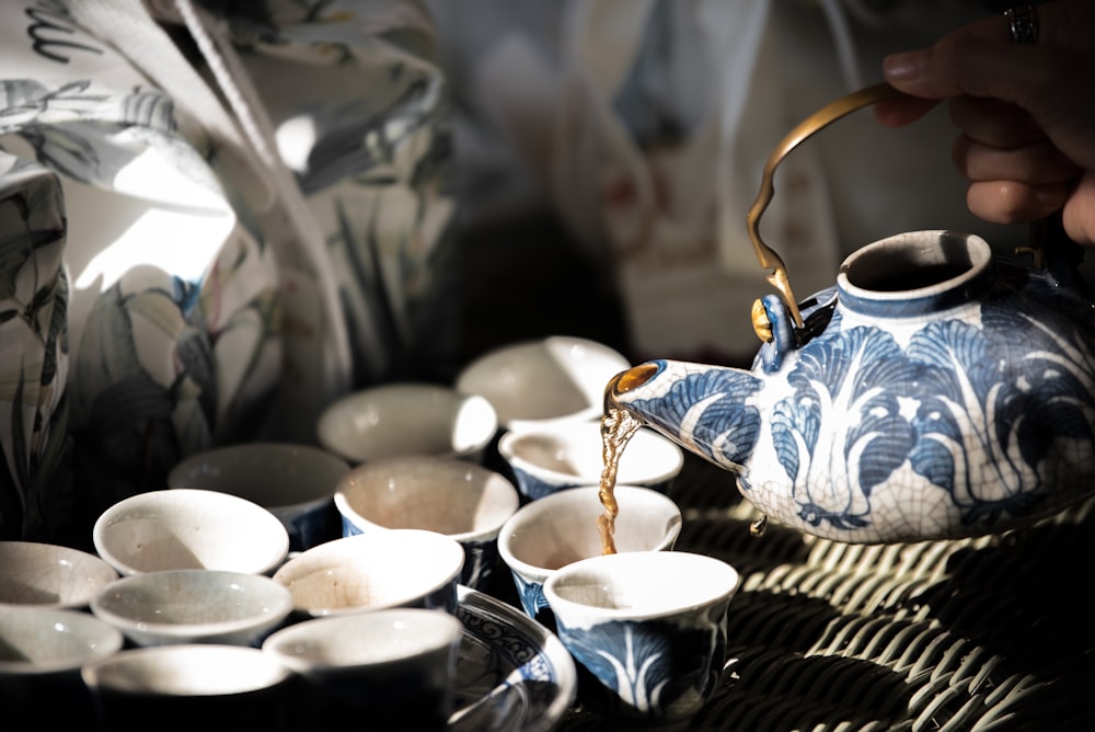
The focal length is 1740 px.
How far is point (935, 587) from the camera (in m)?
0.684
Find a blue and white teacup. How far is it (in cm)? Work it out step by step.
Pixel: (645, 630)
Opposite edges: (575, 562), (711, 696)
Apparent size = sqrt((711 - 575)^2 + (696 - 562)^2) = 191 px
Real size: about 6.4 cm
Depth = focal length * real size / apparent size = 1740 * 6.4 / 191 = 58.3 cm
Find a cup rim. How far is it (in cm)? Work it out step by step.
Pixel: (193, 628)
Opposite edges: (90, 606), (291, 604)
Apparent size = sqrt((291 - 90)^2 + (606 - 604)^2) = 201 px
Real size: about 6.4 cm
Depth = focal length * real size / apparent size = 1740 * 6.4 / 201 = 55.4 cm
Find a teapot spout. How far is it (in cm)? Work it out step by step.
Pixel: (693, 407)
Opposite edges: (611, 379), (760, 430)
Apparent size = sqrt((760 - 611)^2 + (430 - 379)^2) = 157 px
Real size: about 5.4 cm
Depth = focal length * real size / apparent size = 1740 * 5.4 / 157 = 59.8 cm
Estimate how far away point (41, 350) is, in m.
0.603
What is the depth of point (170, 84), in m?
0.691
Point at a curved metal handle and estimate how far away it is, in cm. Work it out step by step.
Pixel: (769, 174)
Opposite edges: (767, 277), (854, 91)
Apparent size = sqrt((854 - 767)^2 + (277 - 91)^2) = 205 px
Real size: about 7.0 cm
Depth = focal length * real size / apparent size = 1740 * 7.0 / 205 = 59.4 cm
